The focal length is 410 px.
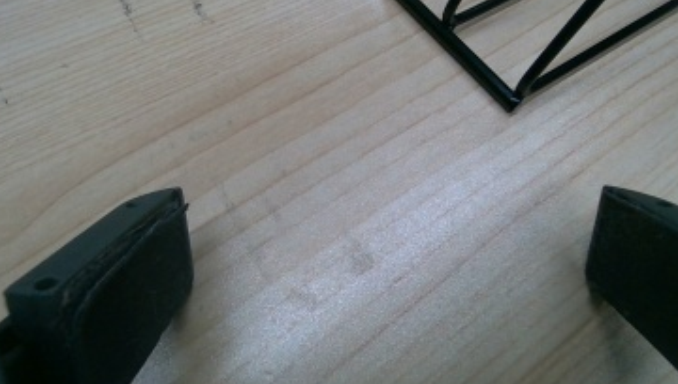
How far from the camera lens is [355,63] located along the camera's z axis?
0.122 metres

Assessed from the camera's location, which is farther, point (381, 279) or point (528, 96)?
point (528, 96)

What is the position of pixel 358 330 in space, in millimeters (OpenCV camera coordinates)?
(4, 31, 91)

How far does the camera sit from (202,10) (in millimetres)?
133

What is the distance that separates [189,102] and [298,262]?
0.058 m

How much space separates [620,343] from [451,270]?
39 mm

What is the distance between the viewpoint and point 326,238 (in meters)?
0.100

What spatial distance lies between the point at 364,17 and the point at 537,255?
88 mm

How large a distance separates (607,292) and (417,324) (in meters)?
0.041

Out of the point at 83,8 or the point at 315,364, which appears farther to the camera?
the point at 83,8

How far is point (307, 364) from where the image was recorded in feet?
0.290

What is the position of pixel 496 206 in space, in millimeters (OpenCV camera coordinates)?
(40, 4, 102)

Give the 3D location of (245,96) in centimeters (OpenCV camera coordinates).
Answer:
(-2.7, -2.8, 11.8)

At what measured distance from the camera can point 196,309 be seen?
0.094 meters

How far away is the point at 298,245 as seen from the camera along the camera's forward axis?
0.326 ft

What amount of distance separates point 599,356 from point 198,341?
0.286ft

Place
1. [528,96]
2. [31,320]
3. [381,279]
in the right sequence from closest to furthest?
[31,320] → [381,279] → [528,96]

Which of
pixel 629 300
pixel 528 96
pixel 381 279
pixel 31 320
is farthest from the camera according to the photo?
pixel 528 96

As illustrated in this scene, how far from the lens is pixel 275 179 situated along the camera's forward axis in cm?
10.7

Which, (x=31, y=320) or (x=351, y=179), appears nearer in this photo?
(x=31, y=320)

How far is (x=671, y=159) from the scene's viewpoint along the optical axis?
0.107 metres

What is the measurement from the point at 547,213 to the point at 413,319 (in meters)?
0.043

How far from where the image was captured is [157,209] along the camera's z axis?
2.92 inches
